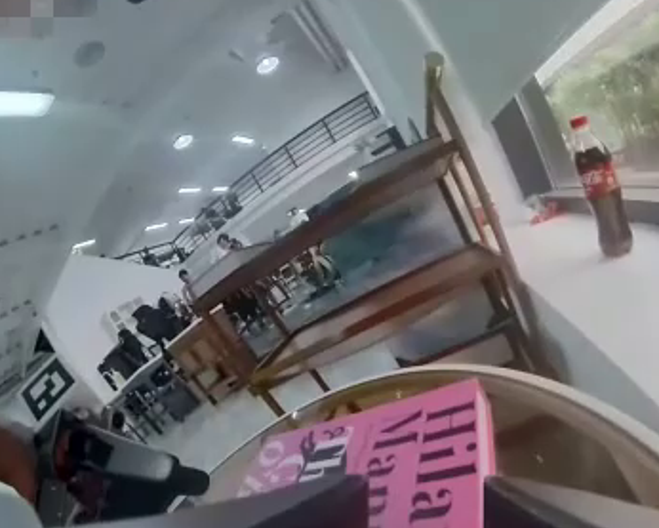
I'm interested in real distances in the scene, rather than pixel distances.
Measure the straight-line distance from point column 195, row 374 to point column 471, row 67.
304.5 cm.
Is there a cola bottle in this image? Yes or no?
Yes.
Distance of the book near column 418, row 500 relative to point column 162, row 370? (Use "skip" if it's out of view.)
387.4 cm.
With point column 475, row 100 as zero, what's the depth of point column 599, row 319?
-61.0 cm.
